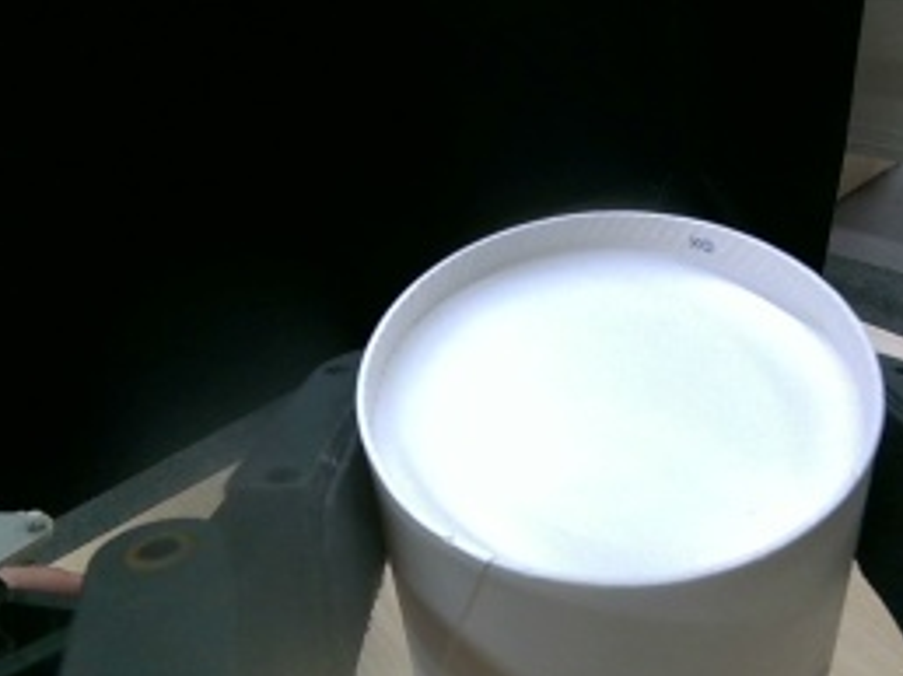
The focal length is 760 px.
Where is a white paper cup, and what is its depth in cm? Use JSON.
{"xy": [621, 404], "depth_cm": 8.4}
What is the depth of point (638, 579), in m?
0.065
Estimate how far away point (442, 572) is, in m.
0.073
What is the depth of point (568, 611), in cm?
6.8
